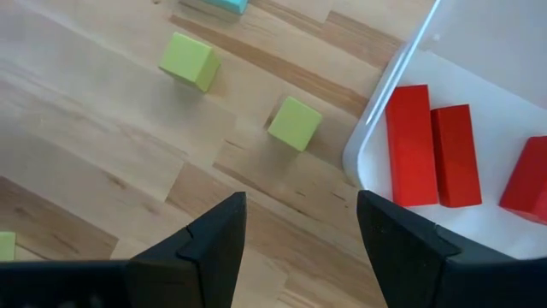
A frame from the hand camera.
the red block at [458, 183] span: 7.7 cm
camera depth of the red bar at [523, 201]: 20.8 cm
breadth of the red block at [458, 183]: 2.9 cm
